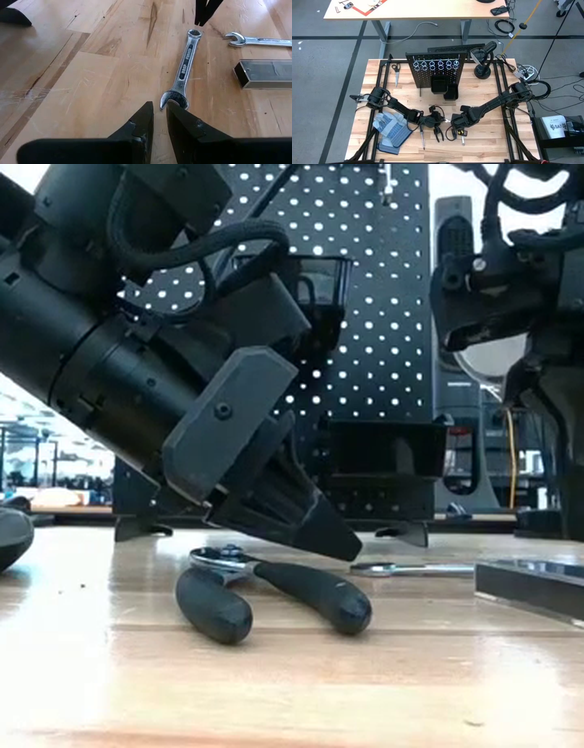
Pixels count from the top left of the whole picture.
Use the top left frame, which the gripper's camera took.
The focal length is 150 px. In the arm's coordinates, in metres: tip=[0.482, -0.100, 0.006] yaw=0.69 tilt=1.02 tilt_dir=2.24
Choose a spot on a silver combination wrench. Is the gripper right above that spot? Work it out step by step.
Silver combination wrench: pixel (185, 64)
Going straight down, the gripper lands at: (159, 115)
Gap right in the picture ≈ 0.028 m
Gap up in the picture ≈ 0.052 m
Picture right, in the arm's axes = (cos(yaw), sin(yaw)) = (cos(0.69), sin(0.69)) = (0.771, 0.637)
Picture up, in the arm's axes = (-sin(yaw), cos(yaw)) = (-0.637, 0.771)
Move = gap right × picture right + gap up × picture up = 0.028 × (0.771, 0.637) + 0.052 × (-0.637, 0.771) = (-0.012, 0.058) m
Goal = tip + move = (0.482, -0.100) + (-0.012, 0.058) = (0.470, -0.042) m
Distance to move = √((-0.012)² + 0.058²) = 0.059 m
Lined up (within 0.02 m)? 0.059 ≥ 0.02, so no
